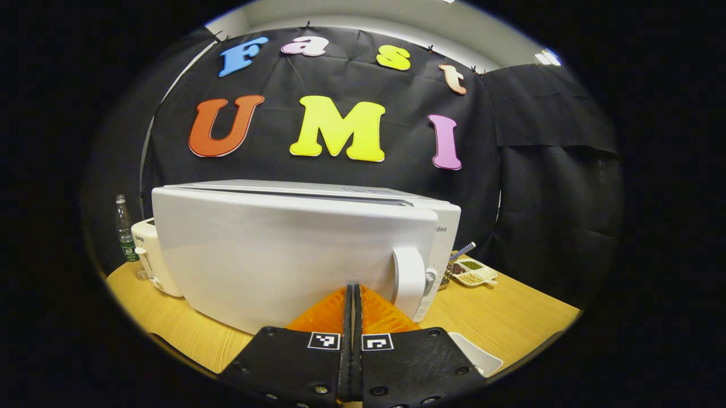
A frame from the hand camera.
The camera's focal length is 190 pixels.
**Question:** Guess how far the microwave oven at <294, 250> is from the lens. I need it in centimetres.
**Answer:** 13.3 centimetres.

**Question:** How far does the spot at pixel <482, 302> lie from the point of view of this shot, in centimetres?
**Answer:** 27.9 centimetres.

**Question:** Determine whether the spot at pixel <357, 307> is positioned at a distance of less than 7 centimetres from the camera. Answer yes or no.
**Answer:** No.

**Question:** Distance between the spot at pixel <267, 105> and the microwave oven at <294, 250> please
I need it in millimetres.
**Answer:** 646 millimetres.

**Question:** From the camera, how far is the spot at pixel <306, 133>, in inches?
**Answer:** 21.8 inches.

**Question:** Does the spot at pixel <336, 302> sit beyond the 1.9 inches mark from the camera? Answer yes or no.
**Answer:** Yes.

